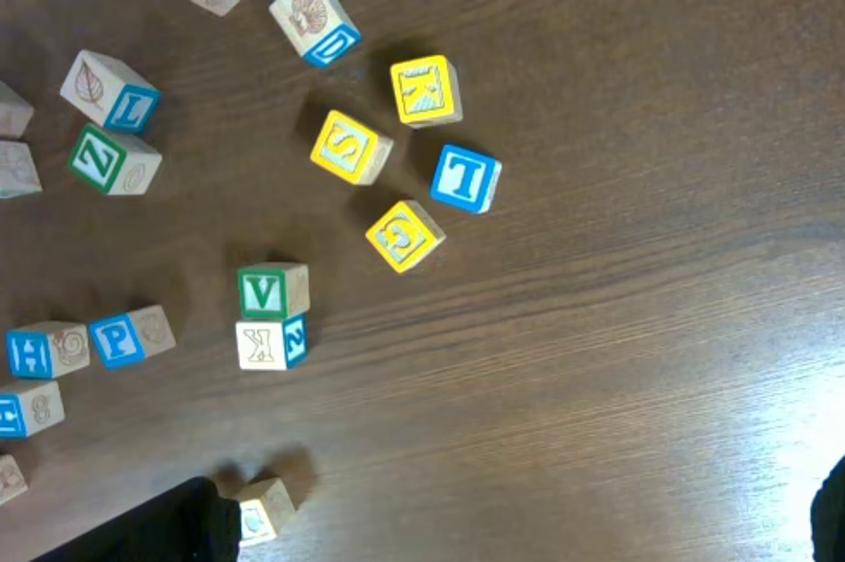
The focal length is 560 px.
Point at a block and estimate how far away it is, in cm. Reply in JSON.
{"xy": [106, 87], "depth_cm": 31.5}
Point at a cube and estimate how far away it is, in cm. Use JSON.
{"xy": [116, 162], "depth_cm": 32.4}
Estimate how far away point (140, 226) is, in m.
0.364
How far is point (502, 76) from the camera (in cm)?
32.1
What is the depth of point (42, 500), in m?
0.418
